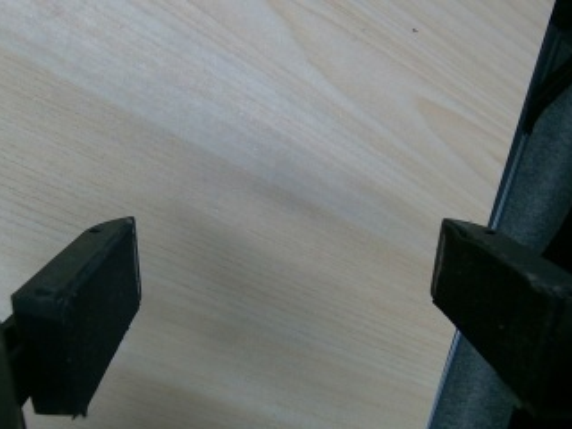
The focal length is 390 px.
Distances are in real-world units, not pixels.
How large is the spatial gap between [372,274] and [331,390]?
4.9 centimetres

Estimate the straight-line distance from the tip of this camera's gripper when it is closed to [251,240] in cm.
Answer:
3.6

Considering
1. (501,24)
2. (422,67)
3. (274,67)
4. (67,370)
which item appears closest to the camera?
(67,370)

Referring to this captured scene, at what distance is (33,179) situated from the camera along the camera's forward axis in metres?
0.119

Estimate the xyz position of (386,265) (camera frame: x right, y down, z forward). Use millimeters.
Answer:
(42, 22, 169)

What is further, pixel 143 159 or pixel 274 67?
pixel 274 67

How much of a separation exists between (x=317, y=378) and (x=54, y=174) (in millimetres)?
122

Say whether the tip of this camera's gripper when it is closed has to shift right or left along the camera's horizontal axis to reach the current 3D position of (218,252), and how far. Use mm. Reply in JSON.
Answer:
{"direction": "left", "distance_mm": 24}

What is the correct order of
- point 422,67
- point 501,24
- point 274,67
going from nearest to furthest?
point 274,67
point 422,67
point 501,24

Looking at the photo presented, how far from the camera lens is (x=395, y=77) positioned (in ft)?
0.575

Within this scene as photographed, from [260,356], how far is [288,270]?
1.33 inches

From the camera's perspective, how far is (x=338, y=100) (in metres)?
0.164

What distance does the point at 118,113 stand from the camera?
0.130 metres

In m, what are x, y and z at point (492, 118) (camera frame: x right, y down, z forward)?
(0.099, -0.046, 0.196)

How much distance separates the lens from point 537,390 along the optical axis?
0.241 ft

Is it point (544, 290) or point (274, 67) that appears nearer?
point (544, 290)

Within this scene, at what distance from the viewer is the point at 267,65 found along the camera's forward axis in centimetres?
15.2

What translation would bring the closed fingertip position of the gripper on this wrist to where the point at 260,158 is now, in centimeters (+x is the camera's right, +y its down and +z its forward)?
(-0.9, -2.8, 3.6)

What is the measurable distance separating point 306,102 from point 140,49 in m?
0.066

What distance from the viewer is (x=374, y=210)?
0.168 meters

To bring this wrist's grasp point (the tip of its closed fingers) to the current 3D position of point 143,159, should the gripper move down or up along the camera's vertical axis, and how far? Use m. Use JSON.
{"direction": "up", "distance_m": 0.026}

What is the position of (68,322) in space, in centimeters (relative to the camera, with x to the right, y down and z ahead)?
(-3.5, 1.8, 6.0)

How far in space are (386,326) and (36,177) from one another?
145 mm

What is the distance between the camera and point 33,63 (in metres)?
0.120

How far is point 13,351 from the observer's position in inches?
2.38

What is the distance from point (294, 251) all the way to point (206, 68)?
3.02 inches

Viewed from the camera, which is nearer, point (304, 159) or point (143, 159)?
point (143, 159)
